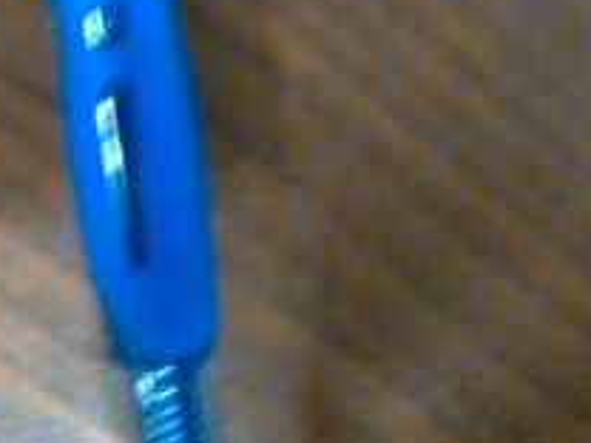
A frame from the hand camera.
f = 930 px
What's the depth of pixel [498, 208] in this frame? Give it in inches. 4.1 inches
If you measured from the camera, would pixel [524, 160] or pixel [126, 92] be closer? pixel [126, 92]
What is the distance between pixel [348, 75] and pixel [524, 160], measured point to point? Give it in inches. 0.8 inches
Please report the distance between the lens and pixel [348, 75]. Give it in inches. 3.8 inches
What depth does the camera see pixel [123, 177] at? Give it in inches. 3.2 inches
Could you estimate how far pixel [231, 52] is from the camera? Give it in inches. 3.6 inches
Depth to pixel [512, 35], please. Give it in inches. 3.9 inches
